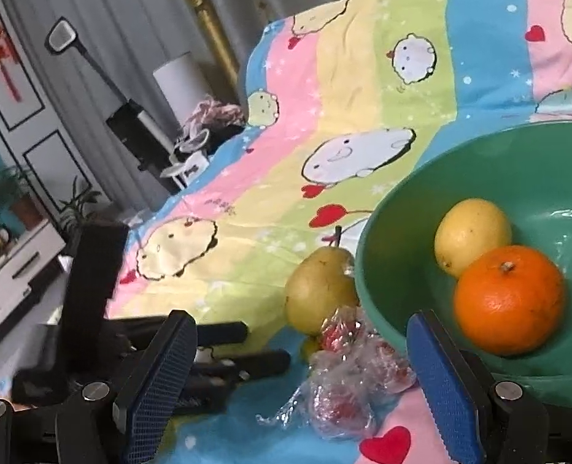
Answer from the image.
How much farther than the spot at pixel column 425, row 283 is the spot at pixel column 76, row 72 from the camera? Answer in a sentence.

Taking the spot at pixel column 425, row 283 as the reference, the spot at pixel column 76, row 72 is farther away by 149.4 cm.

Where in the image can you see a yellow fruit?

column 472, row 233

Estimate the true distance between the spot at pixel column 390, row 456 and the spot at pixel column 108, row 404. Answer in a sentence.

A string stretched from the spot at pixel column 390, row 456 to the spot at pixel column 108, row 404 would measure 15.6 cm.

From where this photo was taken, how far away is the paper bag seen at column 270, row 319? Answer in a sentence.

I'd need a view that shows the paper bag, and this one doesn't.

